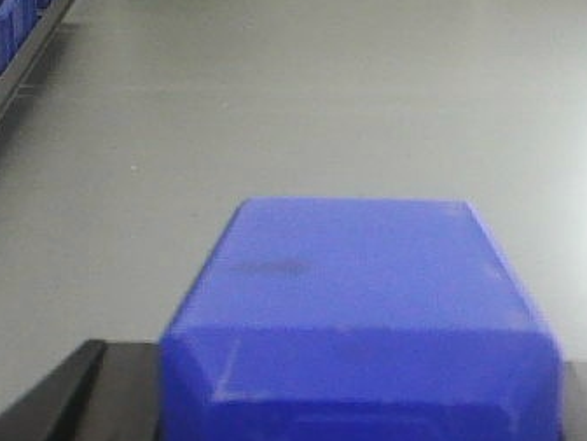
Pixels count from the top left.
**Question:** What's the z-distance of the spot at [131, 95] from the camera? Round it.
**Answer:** about 2.5 m

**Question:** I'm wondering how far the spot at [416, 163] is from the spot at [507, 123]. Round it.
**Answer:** about 0.3 m

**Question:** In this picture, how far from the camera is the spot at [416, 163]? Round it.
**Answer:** about 2.2 m

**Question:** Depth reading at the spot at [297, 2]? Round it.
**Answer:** about 3.1 m

